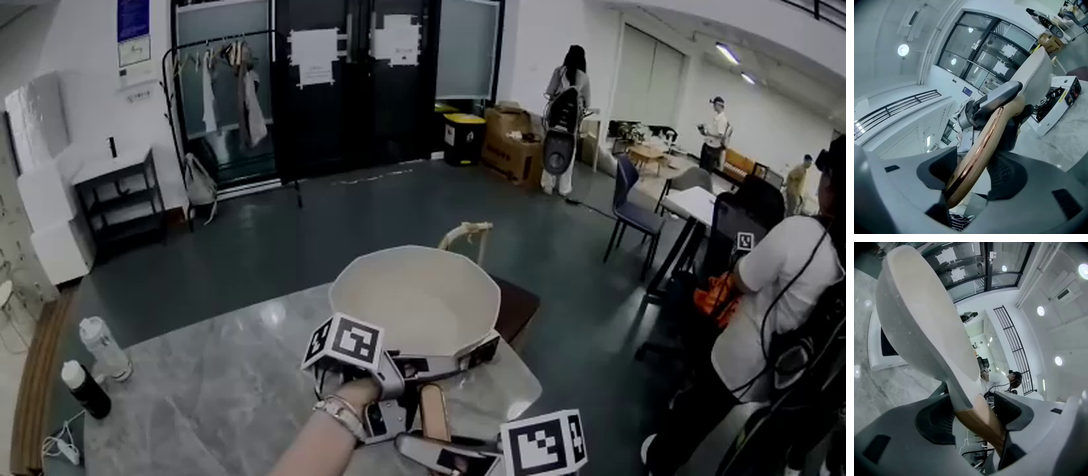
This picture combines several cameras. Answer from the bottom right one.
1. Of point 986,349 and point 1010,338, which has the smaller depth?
Point 1010,338.
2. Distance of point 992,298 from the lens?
2.65 m.
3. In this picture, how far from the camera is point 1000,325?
3.42 m.
